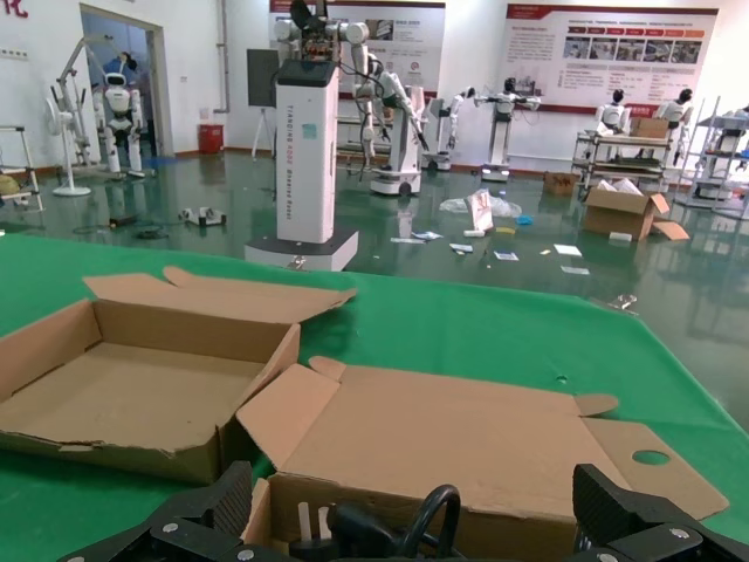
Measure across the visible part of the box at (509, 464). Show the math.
Physical size ≈ 30.1 cm
Edges: (262, 449), (702, 477)
Size in pixels = √((702 − 262)² + (477 − 449)²) = 441 px
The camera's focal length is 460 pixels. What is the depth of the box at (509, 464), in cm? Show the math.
Distance = focal length × physical size / size in pixels = 460 × 30.1 / 441 = 31.4 cm
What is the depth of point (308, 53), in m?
2.47
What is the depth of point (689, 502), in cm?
28.8
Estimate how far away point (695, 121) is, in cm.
606.9
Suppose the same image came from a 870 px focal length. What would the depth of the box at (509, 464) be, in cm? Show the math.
Distance = focal length × physical size / size in pixels = 870 × 30.1 / 441 = 59.4 cm
